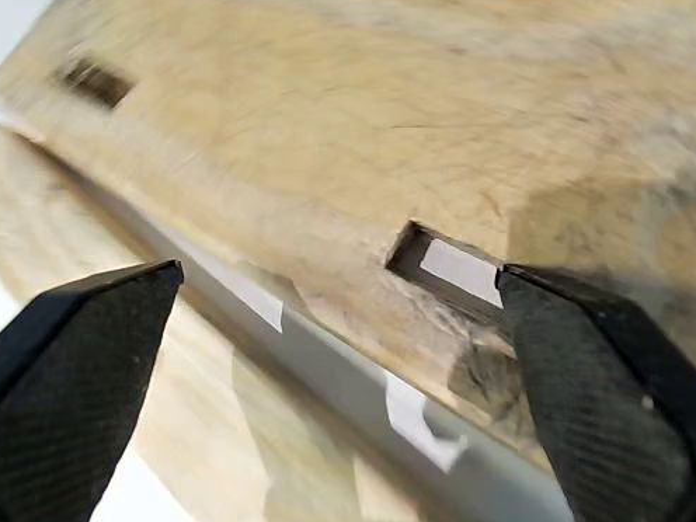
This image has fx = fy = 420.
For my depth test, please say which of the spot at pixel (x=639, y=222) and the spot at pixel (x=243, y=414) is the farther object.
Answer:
the spot at pixel (x=243, y=414)
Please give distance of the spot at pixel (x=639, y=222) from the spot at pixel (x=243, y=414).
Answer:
about 4.1in
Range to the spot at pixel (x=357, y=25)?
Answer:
about 4.9in
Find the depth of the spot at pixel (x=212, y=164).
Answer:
about 4.9in
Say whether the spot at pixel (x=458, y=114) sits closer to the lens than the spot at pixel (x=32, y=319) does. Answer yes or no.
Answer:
no
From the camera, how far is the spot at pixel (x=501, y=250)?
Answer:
about 3.8in
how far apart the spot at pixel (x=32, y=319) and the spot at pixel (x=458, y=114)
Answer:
about 3.8in
